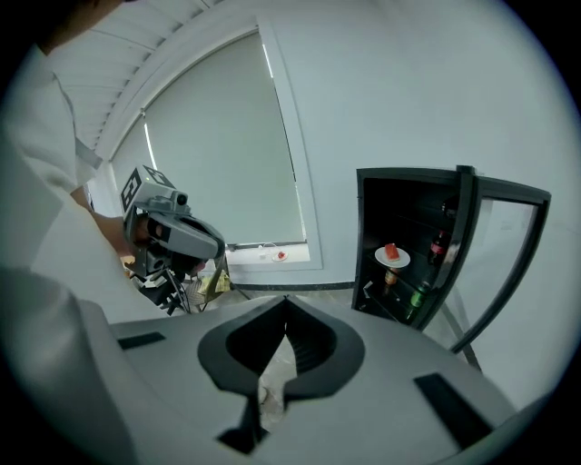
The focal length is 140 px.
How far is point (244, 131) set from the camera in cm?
88.3

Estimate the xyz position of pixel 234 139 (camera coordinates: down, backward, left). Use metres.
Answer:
(-0.724, -0.925, 0.442)

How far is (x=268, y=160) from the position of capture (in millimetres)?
955

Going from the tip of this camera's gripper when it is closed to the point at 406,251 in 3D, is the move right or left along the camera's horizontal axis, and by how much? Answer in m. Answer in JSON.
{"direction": "right", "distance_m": 0.587}

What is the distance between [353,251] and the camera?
1017 mm

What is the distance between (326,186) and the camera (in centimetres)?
85.8

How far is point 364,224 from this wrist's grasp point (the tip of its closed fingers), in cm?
51.4

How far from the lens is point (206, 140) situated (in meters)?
0.962

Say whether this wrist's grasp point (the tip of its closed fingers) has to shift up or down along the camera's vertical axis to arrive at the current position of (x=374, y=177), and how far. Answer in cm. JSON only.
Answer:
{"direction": "up", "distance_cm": 23.2}

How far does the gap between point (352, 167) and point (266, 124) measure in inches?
26.62

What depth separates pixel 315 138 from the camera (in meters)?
0.744

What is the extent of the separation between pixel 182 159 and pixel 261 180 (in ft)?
3.065

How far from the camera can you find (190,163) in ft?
3.572

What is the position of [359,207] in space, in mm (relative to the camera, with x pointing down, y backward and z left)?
(-93, -510, -277)

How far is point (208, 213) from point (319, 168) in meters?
1.179

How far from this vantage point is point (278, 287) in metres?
1.340

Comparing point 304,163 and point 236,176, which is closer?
point 304,163

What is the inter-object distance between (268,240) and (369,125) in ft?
3.931

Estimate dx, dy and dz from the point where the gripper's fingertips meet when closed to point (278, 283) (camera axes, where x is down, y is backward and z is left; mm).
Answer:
(477, -1208, 116)

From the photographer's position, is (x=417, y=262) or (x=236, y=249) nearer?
(x=417, y=262)

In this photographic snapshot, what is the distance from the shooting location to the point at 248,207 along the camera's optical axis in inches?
46.38

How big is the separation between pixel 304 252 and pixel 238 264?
67.2 centimetres

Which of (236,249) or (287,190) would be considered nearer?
(287,190)

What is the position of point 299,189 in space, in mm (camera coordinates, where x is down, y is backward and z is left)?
(-279, -897, -57)

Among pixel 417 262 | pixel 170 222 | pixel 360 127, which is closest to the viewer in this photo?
pixel 170 222

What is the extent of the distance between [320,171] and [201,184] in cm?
113.3

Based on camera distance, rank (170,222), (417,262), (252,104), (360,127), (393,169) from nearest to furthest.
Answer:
(170,222) → (393,169) → (417,262) → (360,127) → (252,104)
